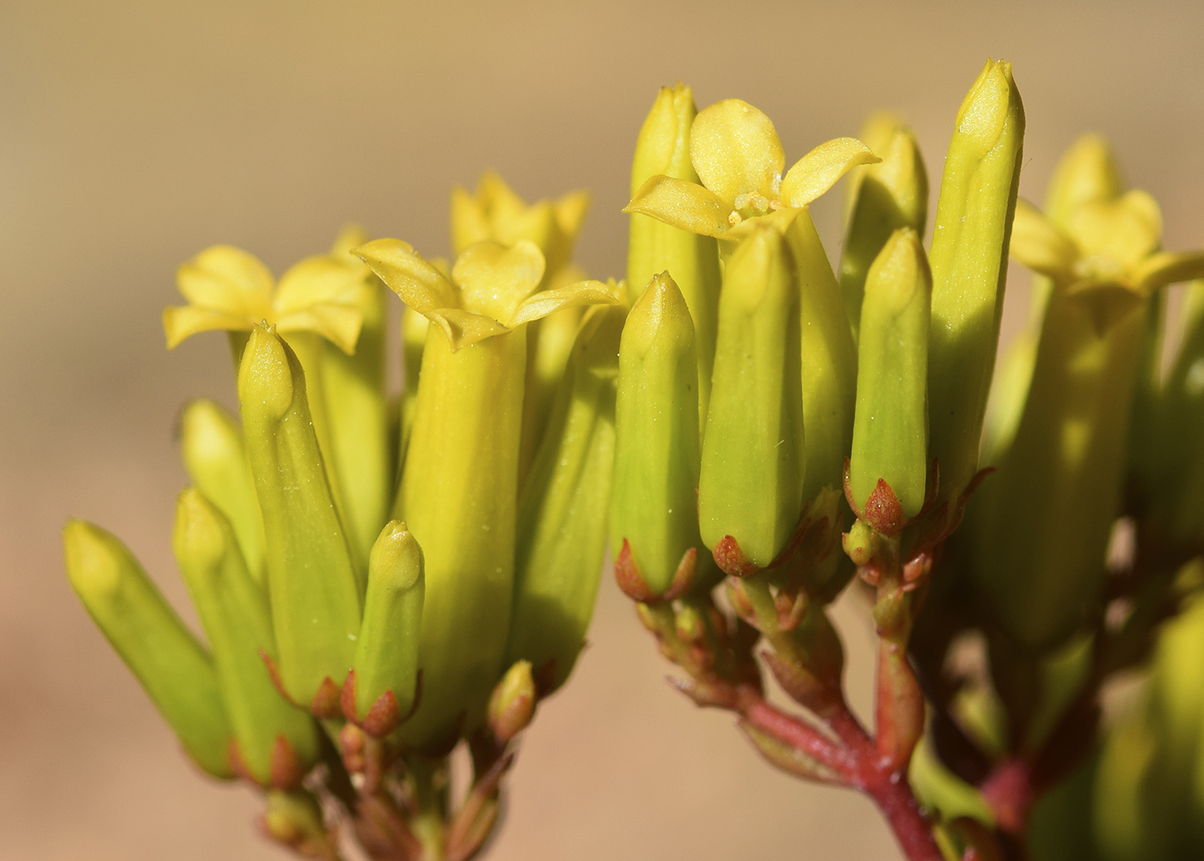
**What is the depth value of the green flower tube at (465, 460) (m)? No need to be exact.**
0.05m

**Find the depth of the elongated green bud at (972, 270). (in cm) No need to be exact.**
5cm

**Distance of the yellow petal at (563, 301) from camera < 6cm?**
yep

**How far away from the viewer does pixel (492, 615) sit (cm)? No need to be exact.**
5cm

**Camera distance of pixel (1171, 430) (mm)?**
56mm

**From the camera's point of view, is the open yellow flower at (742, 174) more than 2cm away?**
yep

